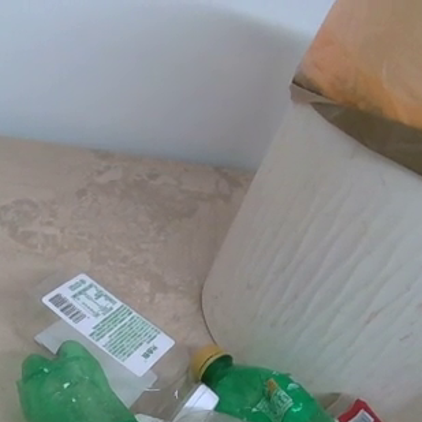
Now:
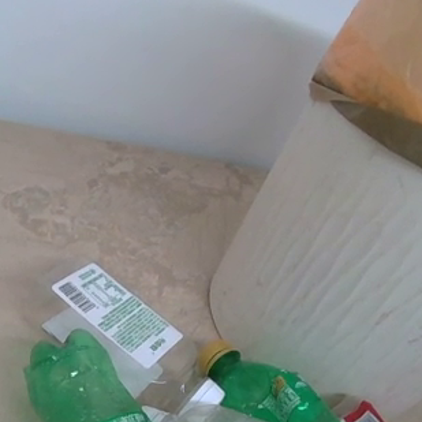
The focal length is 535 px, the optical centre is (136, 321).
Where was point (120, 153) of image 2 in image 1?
[108, 162]
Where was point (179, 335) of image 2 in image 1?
[171, 341]
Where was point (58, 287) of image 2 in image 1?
[48, 299]
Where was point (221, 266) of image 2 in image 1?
[212, 271]
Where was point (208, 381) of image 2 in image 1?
[201, 387]
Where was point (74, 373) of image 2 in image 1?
[66, 384]
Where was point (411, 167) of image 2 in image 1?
[392, 165]
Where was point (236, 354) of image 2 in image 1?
[229, 358]
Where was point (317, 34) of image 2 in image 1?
[299, 36]
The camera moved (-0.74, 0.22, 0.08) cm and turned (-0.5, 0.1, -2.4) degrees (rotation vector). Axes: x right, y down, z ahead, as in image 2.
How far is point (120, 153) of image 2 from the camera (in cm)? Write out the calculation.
Match in image 1: (108, 162)
Lens distortion: small
Without the rotation = (108, 162) rotated by (0.5, -0.1, 2.4) degrees = (114, 156)
Parallax in x = 114 − 120 = -6 px, too small to triangulate
Depth by eye ≈ 63.3 cm
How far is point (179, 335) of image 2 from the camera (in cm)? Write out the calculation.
Match in image 1: (171, 341)
Lens distortion: small
Without the rotation = (171, 341) rotated by (0.5, -0.1, 2.4) degrees = (169, 338)
Parallax in x = 169 − 179 = -10 px
Pixels from centre = 169 − 136 = 33 px
Depth = (focal length × move right − pixels from centre × move ahead) ÷ parallax = (535 × (-0.74) − 33 × 0.08) ÷ (-10) = (-395.9 − 2.64) ÷ (-10) = -398.54 ÷ (-10) = 39.9 cm
